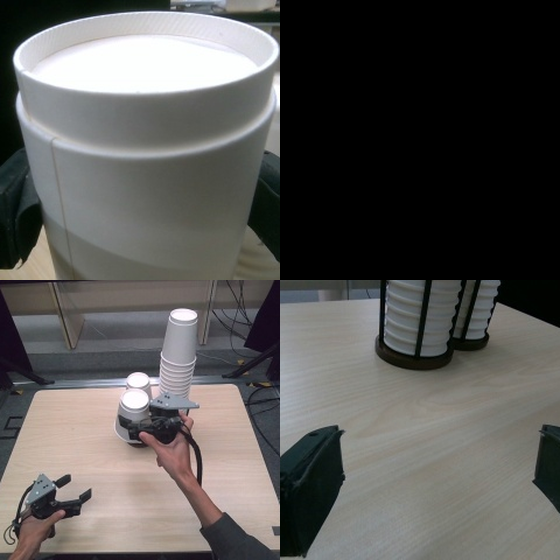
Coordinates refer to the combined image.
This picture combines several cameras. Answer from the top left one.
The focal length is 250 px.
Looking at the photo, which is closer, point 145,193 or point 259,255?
point 145,193

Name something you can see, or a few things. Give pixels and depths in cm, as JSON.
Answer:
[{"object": "cup", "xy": [143, 152], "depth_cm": 4.7}]

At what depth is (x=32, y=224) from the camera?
0.069 m

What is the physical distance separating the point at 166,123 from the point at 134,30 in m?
0.059

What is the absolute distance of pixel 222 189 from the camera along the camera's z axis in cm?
5.7

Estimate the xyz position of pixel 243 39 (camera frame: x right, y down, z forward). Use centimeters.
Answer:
(3.0, -3.0, 7.8)

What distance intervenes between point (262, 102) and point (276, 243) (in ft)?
0.153

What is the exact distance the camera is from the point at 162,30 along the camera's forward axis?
3.57 inches

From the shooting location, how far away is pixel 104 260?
0.063m

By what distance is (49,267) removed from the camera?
32.5 cm

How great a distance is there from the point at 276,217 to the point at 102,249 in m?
0.051

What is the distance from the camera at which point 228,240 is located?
0.228 ft

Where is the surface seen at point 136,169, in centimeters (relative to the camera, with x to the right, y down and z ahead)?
(-0.1, 0.6, 4.8)

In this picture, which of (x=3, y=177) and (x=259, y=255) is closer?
(x=3, y=177)

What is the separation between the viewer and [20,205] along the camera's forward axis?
0.066 meters

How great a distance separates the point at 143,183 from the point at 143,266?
0.026 meters

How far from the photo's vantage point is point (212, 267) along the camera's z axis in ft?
0.231

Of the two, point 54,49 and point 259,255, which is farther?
point 259,255
